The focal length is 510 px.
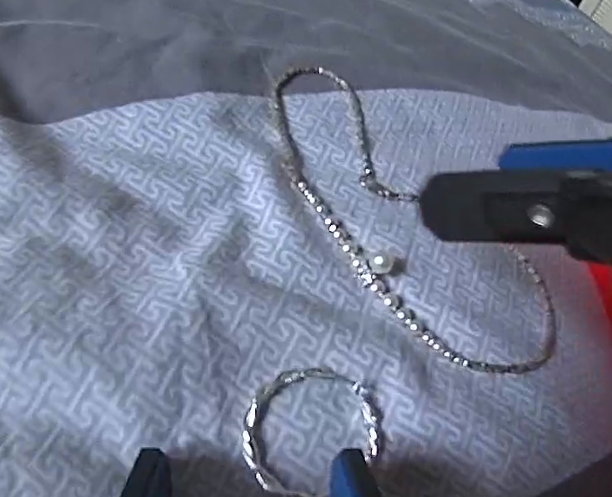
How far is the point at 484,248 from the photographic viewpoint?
0.635 ft

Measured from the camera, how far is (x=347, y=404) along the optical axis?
13.8cm

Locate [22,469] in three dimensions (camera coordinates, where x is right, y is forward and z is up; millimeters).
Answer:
(-66, 98, -50)

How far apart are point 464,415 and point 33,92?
0.193 m

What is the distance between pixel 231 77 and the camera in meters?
0.209

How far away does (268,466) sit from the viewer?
12.0 cm

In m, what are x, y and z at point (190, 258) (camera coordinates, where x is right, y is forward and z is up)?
(-0.034, 0.150, -0.003)

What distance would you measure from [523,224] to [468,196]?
0.057ft

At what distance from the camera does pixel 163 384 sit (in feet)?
0.407

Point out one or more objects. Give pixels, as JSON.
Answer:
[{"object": "silver bracelet", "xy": [311, 431]}, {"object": "long silver necklace", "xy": [385, 266]}]

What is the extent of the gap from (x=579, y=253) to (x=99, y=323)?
0.121 m

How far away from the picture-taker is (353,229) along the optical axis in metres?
0.178

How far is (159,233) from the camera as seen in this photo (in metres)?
0.152

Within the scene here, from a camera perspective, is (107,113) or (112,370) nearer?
(112,370)

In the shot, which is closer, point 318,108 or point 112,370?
point 112,370

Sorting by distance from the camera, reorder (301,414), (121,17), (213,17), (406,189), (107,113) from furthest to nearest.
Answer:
1. (213,17)
2. (121,17)
3. (406,189)
4. (107,113)
5. (301,414)

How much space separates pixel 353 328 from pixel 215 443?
5.6 cm

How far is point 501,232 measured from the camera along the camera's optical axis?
4.86 inches
